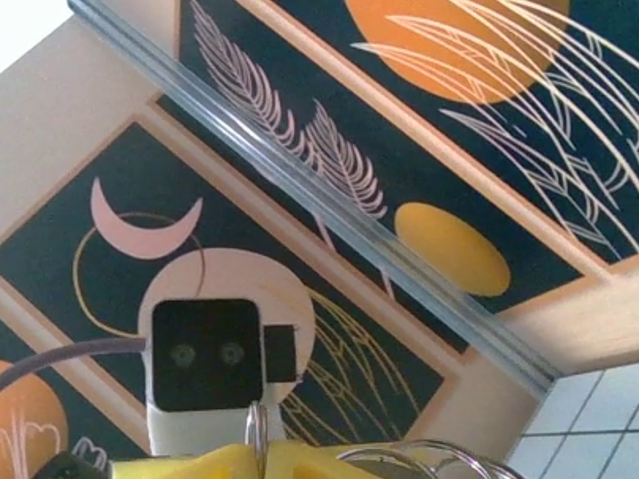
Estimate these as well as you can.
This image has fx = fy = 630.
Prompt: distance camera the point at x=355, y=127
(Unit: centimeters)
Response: Roughly 80.0 centimetres.

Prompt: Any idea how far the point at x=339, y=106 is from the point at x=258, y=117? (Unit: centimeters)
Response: Roughly 18.5 centimetres.

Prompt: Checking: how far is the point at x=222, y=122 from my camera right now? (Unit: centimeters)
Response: Roughly 95.4 centimetres.

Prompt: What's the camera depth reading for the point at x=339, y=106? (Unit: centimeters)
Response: Roughly 78.7 centimetres.

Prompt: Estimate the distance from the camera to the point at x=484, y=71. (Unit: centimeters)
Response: Roughly 60.4 centimetres.

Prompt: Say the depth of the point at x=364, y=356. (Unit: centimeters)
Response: Roughly 91.3 centimetres.

